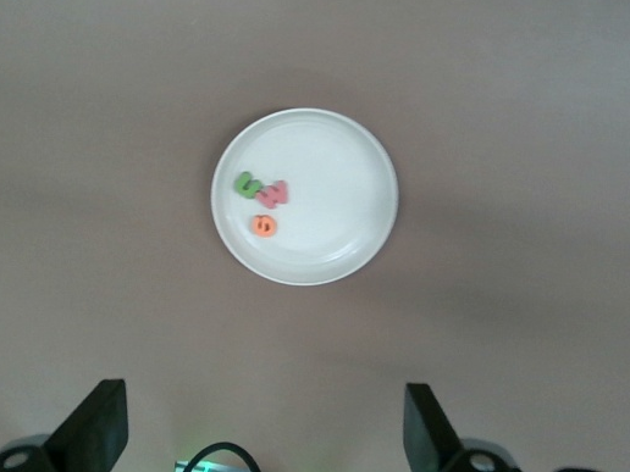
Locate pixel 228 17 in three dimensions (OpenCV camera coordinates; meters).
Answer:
(-0.086, -0.219, 0.463)

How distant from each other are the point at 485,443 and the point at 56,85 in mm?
693

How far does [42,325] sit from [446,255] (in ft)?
1.657

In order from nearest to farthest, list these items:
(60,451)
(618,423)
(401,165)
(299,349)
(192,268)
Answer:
(60,451) < (401,165) < (192,268) < (299,349) < (618,423)

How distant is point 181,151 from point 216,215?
8.0cm

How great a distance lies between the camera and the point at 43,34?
46.4 cm

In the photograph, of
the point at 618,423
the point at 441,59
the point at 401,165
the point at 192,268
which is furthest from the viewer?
the point at 618,423

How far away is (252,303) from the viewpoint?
577 mm

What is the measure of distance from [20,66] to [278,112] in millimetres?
277

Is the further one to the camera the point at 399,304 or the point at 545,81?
the point at 399,304

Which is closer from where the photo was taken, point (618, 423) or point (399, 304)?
point (399, 304)

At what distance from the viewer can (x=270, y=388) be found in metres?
0.622

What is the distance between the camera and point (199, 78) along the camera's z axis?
48.3 cm

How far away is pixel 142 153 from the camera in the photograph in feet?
1.671

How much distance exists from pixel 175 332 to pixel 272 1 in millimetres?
400

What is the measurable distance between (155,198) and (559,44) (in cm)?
45.9

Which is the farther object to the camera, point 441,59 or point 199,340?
point 199,340

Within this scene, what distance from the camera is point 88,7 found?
0.457 metres

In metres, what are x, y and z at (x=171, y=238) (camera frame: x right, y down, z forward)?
(-0.167, 0.003, 0.546)

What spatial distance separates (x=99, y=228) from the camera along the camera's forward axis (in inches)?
21.25

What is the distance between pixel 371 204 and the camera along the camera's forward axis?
1.733 ft

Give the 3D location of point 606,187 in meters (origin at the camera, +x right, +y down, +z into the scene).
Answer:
(0.326, -0.055, 0.533)

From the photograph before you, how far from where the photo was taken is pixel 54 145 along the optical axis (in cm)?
50.4
